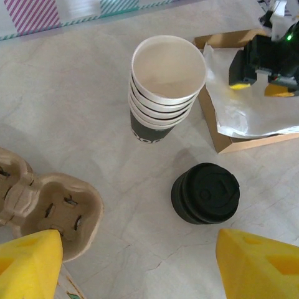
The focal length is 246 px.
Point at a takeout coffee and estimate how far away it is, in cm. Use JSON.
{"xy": [205, 193], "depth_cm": 34.3}
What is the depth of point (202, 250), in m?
0.388
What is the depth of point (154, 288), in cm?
36.4
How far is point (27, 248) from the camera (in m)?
0.075
